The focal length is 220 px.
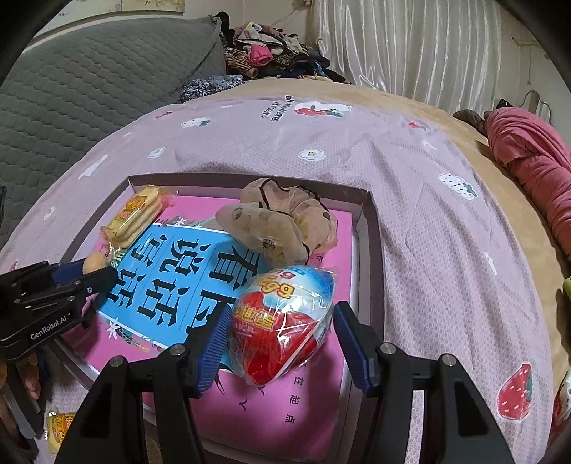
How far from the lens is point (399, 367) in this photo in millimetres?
60

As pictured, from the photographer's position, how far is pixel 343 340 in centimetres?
9.3

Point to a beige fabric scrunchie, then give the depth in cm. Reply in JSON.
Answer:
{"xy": [282, 221], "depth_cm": 13.1}

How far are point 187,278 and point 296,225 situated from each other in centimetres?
10.2

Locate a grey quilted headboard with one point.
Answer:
(71, 89)

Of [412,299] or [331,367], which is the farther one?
[412,299]

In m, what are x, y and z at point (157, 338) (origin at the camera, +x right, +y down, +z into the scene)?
(-0.094, 0.066, 0.135)

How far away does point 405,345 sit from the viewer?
12.6cm

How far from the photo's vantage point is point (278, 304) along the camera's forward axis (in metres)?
0.098

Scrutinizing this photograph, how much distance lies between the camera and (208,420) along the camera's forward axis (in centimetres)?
10.0

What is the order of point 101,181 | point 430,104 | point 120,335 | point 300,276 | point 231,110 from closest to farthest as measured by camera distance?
point 300,276 < point 120,335 < point 101,181 < point 231,110 < point 430,104

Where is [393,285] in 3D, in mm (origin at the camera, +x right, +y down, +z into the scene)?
(86, 28, 156)

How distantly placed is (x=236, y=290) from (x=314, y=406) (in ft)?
0.330

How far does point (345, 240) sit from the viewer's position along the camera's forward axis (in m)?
0.188

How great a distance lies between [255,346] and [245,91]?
1.004m

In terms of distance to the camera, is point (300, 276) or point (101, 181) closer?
point (300, 276)

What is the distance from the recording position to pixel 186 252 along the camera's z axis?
0.186 metres

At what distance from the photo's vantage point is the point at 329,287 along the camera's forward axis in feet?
0.365

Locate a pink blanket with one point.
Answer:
[528, 157]

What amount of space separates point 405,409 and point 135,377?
9.0 cm
